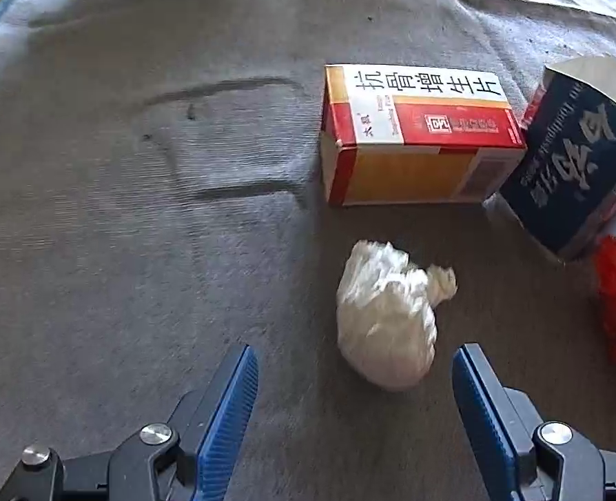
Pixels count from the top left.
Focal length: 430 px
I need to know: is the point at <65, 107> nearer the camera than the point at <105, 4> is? yes
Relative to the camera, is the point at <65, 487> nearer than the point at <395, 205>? yes
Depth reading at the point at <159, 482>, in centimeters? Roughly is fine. 7 centimeters
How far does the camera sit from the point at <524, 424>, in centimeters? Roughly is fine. 8 centimeters
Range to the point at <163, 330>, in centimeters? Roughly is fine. 17 centimeters
